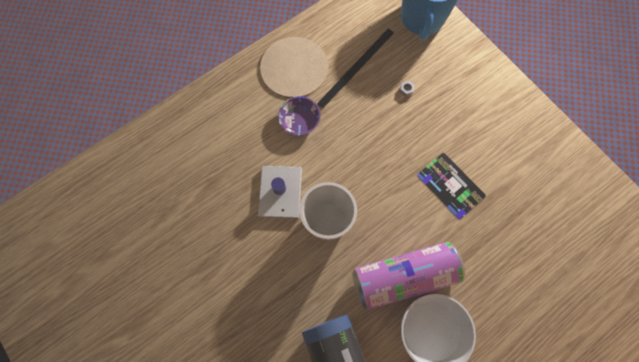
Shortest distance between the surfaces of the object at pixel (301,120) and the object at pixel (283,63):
1.1 cm
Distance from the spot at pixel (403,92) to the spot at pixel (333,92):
10.5 cm
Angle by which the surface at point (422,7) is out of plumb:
2 degrees
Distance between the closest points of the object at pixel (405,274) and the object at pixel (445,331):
0.3 cm
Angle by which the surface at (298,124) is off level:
0 degrees
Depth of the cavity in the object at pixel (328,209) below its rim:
6.2 cm
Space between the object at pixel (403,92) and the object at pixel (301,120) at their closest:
12.7 cm
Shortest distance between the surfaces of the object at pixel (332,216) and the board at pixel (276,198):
1.2 cm
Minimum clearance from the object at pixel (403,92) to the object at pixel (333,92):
6.5 cm
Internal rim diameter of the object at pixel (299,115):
5.7 cm
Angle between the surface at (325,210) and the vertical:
90 degrees
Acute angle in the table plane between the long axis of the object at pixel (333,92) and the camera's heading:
43 degrees
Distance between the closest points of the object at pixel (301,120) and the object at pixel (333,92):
1.1 cm
